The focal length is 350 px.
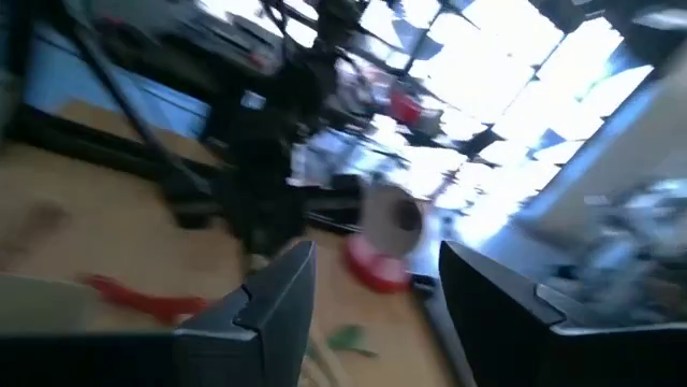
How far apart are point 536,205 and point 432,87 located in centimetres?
201.4

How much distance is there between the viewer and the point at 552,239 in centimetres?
421.7

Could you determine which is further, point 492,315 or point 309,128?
point 309,128

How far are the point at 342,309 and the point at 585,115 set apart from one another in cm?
448.8

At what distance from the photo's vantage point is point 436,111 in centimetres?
251.5

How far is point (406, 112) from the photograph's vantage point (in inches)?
97.56

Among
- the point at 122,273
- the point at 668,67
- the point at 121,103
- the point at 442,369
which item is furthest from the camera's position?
the point at 668,67

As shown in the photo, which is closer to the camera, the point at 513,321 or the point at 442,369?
the point at 513,321

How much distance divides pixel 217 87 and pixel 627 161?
4.451 metres

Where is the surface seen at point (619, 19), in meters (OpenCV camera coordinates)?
(2.720, -1.761, 3.464)

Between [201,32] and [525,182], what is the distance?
4232 millimetres

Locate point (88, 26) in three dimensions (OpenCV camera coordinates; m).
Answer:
(-0.353, -0.227, 0.463)

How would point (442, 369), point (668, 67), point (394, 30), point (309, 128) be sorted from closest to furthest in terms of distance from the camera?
point (309, 128) < point (442, 369) < point (394, 30) < point (668, 67)

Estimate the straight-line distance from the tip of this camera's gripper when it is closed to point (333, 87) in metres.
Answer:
0.286

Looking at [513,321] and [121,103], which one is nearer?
[513,321]

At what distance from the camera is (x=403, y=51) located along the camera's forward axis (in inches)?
130.09

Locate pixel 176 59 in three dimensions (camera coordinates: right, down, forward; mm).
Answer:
(-453, -352, 898)

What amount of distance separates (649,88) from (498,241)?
226.3 centimetres

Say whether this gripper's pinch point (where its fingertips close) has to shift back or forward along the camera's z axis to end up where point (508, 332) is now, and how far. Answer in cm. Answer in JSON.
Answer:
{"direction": "back", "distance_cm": 4.0}

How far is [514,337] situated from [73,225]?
0.554m

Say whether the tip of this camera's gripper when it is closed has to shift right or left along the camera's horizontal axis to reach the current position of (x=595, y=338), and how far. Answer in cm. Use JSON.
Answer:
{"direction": "right", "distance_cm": 2.4}

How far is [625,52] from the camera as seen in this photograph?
363.2cm

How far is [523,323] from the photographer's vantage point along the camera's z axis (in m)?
0.064

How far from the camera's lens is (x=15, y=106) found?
0.479 m

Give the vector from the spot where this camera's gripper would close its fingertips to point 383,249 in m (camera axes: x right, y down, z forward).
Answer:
(0.048, 0.077, 0.493)

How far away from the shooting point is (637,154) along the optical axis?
373.4 centimetres

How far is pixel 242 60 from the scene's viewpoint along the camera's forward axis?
976 millimetres
